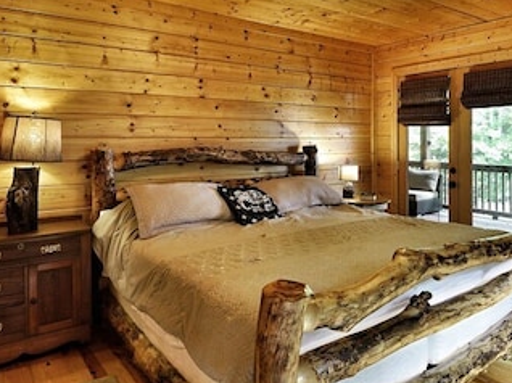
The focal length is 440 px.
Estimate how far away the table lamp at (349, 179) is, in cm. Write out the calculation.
Opposite edges: (349, 164), (349, 198)
True size ≈ 34.1 cm
Apparent size = 198 − 164 = 34 px
Distance = focal length × true size ÷ apparent size = 440 × 34.1 ÷ 34 = 441.3 cm
